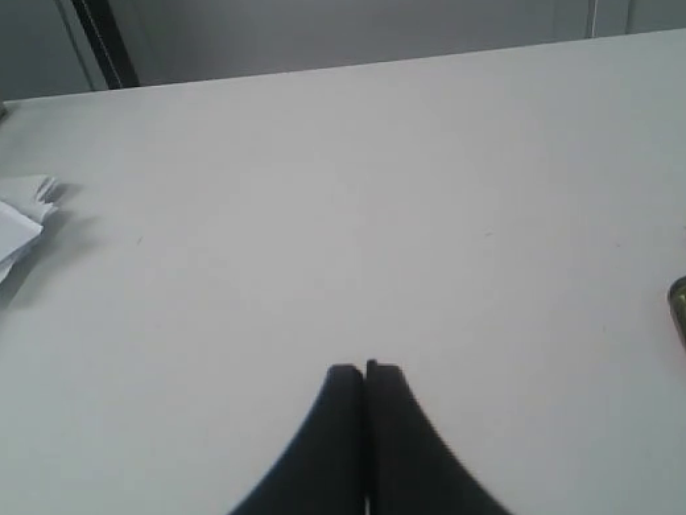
the point at (234, 485) further from lens than the point at (73, 177)
(1) Yes
(2) No
2
